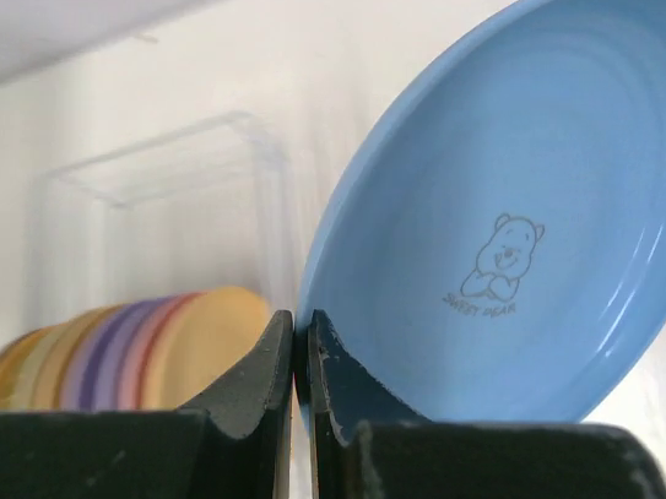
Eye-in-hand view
does point column 43, row 172 sit further than 50cm away from the lens
Format: JSON
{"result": true}

Where along the depth axis is point column 409, row 365, counting from the camera? (Unit: centimetres) A rough figure will do. Format: JSON
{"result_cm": 20}

How far into the scene is point column 60, row 357, counting from the camera? (Unit: centimetres) A rough figure will do. Format: JSON
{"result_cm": 40}

How far do you reckon point column 43, row 172 is from the blue plate at column 510, row 224? (Unit: centimetres) A rough figure will do. Format: JSON
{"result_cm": 74}

Give me the direct distance from point column 153, row 39 to point column 60, row 357. (Unit: centimetres) A rough figure will do. Format: JSON
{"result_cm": 48}

What depth does the camera see the blue plate at column 510, row 224 at? (Unit: centimetres) A rough figure will do. Format: JSON
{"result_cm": 19}

Nearer to camera: point column 391, row 397, or point column 153, row 39? Format: JSON
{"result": "point column 391, row 397"}

